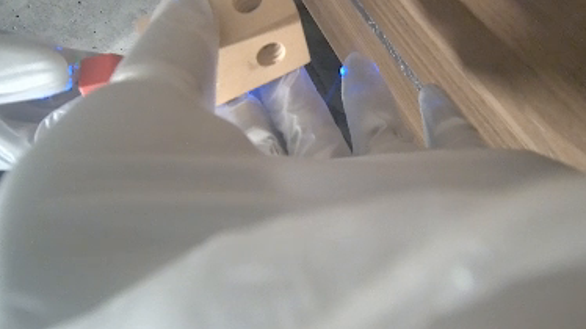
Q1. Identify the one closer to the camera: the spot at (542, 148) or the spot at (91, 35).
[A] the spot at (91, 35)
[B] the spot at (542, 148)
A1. [B]

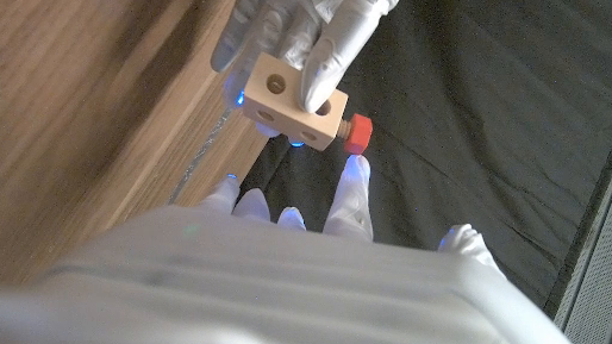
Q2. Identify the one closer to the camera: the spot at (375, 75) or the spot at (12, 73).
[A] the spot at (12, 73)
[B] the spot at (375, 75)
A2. [A]

